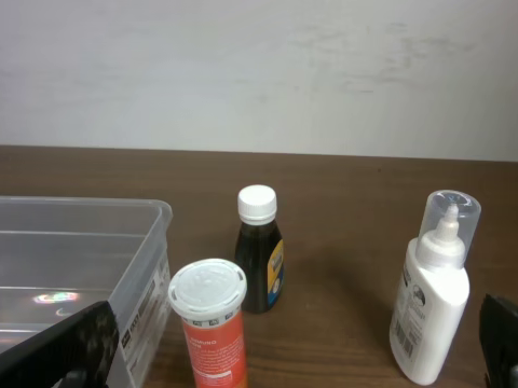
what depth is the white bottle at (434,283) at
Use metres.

0.210 m

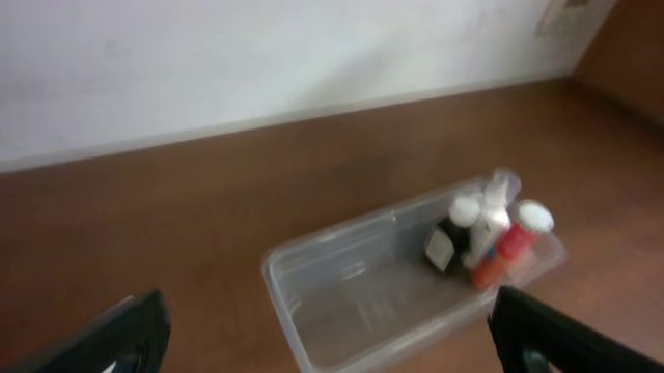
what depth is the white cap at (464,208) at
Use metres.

0.383 m

